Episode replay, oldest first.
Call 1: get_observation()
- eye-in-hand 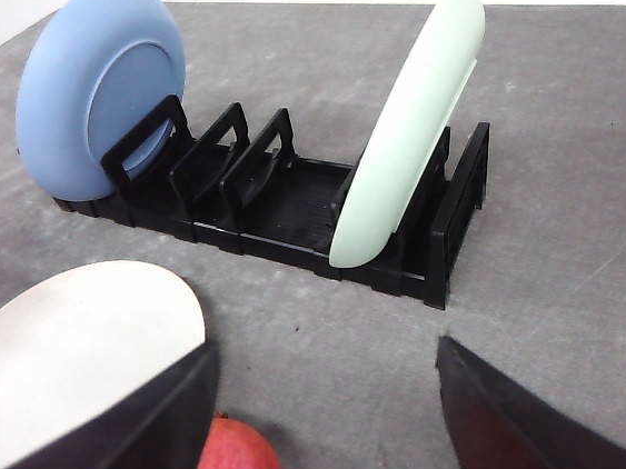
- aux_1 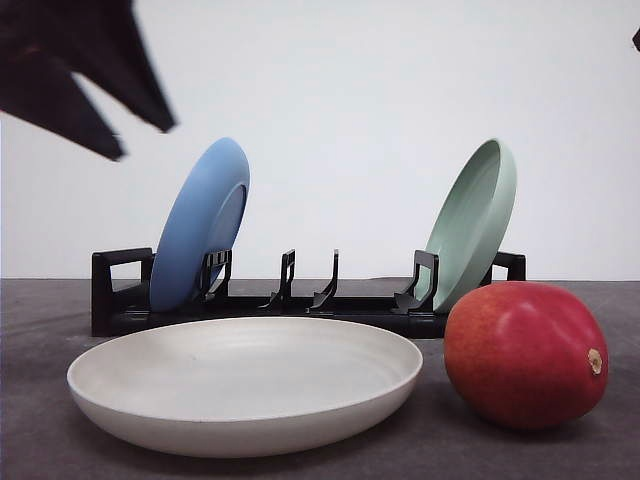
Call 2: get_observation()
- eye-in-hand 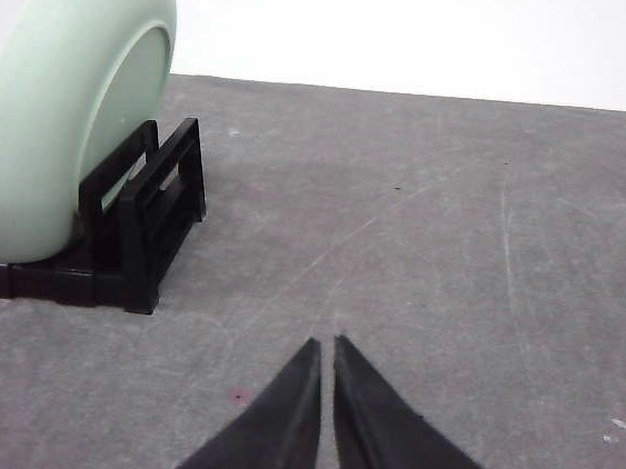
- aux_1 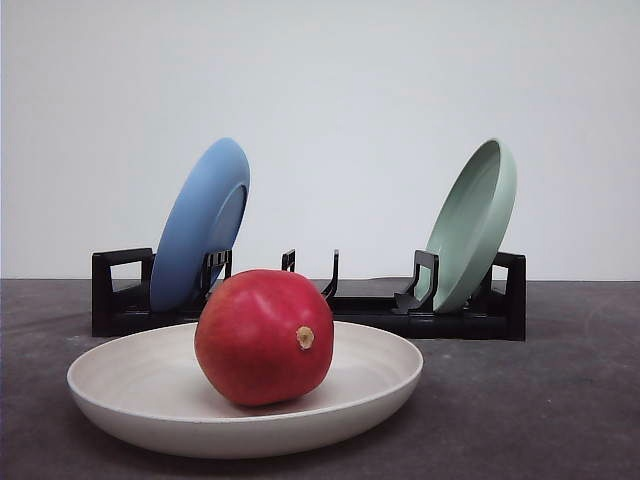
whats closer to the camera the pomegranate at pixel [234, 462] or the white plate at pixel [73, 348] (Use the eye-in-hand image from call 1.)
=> The pomegranate.
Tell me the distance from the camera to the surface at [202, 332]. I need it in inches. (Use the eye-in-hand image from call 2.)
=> 11.3 inches.
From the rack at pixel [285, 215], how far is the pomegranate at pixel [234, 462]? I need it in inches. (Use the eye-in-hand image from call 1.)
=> 9.4 inches.
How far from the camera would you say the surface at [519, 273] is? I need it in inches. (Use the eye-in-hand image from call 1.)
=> 14.3 inches.
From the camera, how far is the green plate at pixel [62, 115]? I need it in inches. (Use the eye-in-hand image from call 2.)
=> 8.8 inches.
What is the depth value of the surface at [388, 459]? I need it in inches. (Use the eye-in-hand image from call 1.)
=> 11.6 inches.
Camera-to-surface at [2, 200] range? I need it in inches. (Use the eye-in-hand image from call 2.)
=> 8.9 inches.
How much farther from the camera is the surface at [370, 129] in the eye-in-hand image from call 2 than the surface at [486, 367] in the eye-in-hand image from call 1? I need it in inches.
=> 18.1 inches.
